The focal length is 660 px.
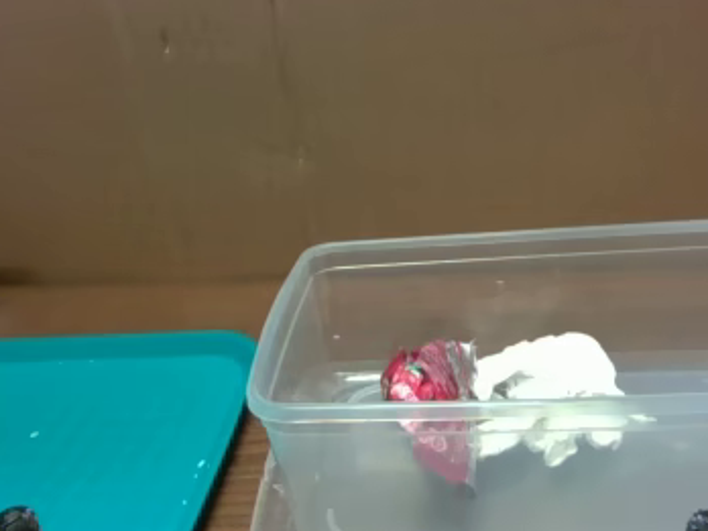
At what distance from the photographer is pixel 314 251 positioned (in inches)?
16.31

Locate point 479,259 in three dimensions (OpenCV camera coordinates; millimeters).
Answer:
(80, -3, 421)

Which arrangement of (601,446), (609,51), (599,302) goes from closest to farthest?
1. (601,446)
2. (599,302)
3. (609,51)

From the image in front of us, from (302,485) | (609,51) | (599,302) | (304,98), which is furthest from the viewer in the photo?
(304,98)

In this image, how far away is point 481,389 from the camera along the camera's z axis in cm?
38.2

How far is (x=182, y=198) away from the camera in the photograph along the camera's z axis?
0.64 meters

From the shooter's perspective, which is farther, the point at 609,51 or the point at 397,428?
the point at 609,51

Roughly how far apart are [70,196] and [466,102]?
0.39 m

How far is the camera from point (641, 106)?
0.54 meters

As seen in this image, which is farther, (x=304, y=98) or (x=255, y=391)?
(x=304, y=98)

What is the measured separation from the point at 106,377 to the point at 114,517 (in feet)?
0.54

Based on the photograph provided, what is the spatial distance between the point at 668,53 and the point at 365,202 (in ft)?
0.90

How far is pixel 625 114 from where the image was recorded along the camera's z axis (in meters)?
0.55

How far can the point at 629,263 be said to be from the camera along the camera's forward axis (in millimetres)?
412

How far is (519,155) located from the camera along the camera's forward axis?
572 mm

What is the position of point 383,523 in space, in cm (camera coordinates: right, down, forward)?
(1.4, 12.2, 30.3)

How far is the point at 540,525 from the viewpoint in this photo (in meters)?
0.29

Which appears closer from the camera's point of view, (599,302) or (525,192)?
(599,302)

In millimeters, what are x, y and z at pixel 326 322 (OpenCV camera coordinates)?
(-18, 38, 440)

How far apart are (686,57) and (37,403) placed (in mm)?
558

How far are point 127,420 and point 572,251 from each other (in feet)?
1.03

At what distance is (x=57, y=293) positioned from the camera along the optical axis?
26.61 inches

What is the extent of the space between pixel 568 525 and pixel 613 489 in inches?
1.15
